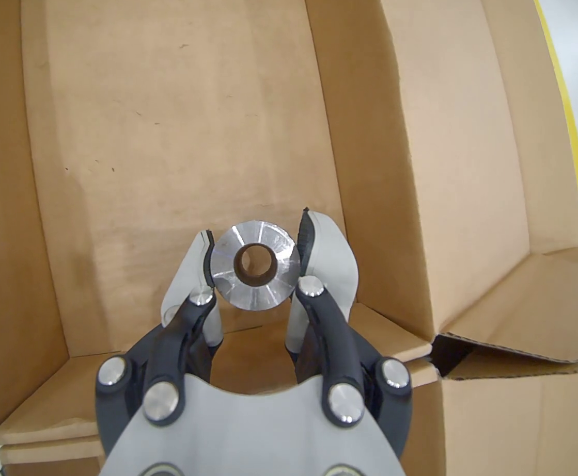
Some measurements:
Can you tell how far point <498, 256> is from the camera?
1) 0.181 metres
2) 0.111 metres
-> 1
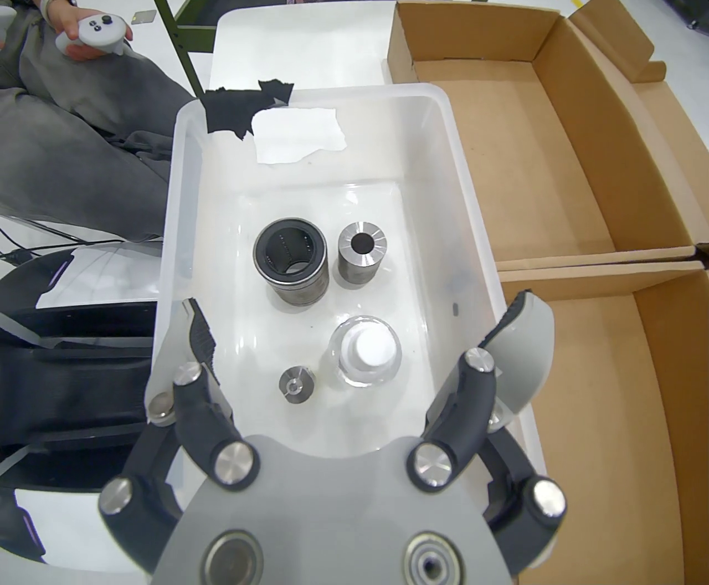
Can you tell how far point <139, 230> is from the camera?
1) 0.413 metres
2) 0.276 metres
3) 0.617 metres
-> 1
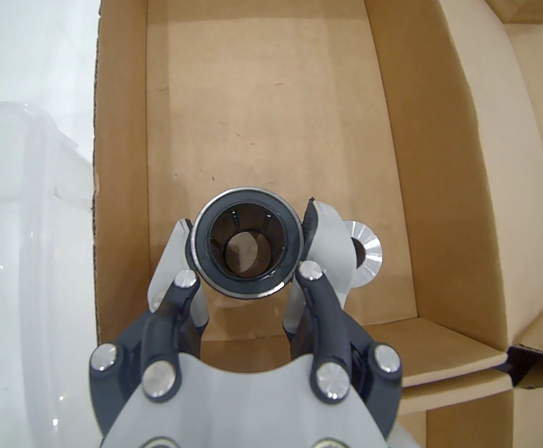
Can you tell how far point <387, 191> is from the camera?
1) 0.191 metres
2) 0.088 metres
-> 1
